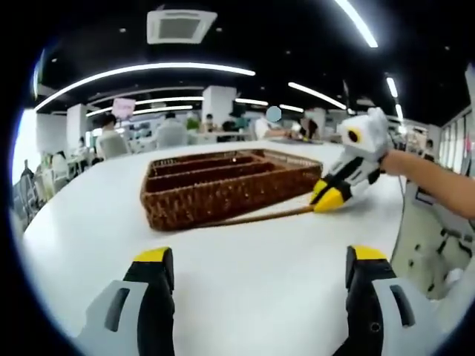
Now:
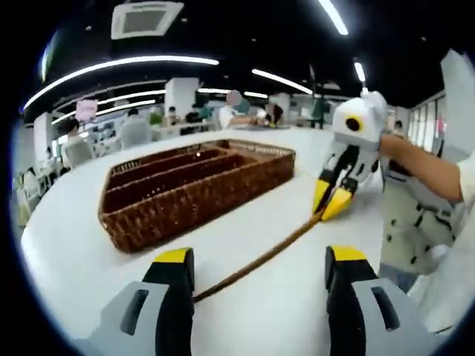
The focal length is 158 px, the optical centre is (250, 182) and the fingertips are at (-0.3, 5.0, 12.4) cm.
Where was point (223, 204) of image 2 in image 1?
[252, 202]
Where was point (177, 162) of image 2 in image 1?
[214, 163]
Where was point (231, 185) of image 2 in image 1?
[261, 187]
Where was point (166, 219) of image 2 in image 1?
[200, 207]
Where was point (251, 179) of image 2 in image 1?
[279, 183]
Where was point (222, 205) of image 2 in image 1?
[252, 203]
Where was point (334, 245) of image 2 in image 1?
[355, 245]
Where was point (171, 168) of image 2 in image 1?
[208, 168]
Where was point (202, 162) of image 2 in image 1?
[238, 166]
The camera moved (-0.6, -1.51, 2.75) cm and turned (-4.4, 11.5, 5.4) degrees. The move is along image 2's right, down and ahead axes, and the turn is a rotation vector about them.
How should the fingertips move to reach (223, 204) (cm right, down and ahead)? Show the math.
Same point in image 1: (252, 202)
Lens distortion: small
Corrected for the turn = (252, 202) rotated by (4.4, -11.5, -5.4) degrees = (221, 191)
Shift in y = 191 − 204 = -13 px
Pixels from centre = 191 − 182 = 9 px
Depth = (focal length × move down − pixels from centre × move ahead) ÷ shift = (158 × (-1.51) − 9 × 2.75) ÷ (-13) = (-238.58 − 24.75) ÷ (-13) = -263.33 ÷ (-13) = 20.3 cm
Right of the camera ≈ -3.7 cm
Down from the camera ≈ 2.8 cm
Offset = (right, down, depth) − fingertips = (-3.7, 2.8, 20.3) − (-0.3, 5.0, 12.4) = (-3.4, -2.2, 7.9) cm
If I closed now, would that point be between the fingertips? no
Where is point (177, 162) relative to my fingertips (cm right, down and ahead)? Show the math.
Same point in image 1: (214, 163)
Lens distortion: small
Corrected for the turn = (214, 163) rotated by (4.4, -11.5, -5.4) degrees = (175, 154)
Shift in y = 154 − 162 = -8 px, too small to triangulate
Depth ≈ 30.5 cm
Right of the camera ≈ -15.5 cm
Down from the camera ≈ -4.4 cm
Offset = (right, down, depth) − fingertips = (-15.5, -4.4, 30.5) − (-0.3, 5.0, 12.4) = (-15.2, -9.4, 18.1) cm
If I closed now, would that point be between the fingertips? no
